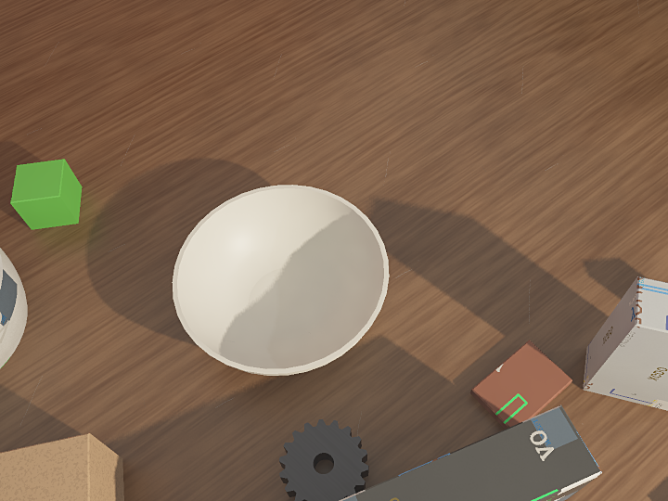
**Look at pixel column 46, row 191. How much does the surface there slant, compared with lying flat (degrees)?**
0°

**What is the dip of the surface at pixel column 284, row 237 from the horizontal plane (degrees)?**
44°

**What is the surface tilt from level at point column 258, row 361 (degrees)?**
50°

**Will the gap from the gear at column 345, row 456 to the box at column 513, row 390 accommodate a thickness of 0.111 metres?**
No

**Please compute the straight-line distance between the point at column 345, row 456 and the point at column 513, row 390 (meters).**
0.112 metres

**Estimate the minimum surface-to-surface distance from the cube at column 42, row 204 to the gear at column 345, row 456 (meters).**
0.239 metres

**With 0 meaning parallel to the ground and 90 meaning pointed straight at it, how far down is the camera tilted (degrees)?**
58°

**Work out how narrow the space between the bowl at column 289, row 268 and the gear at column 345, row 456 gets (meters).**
0.030 metres

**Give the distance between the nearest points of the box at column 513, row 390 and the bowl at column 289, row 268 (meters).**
0.075 metres

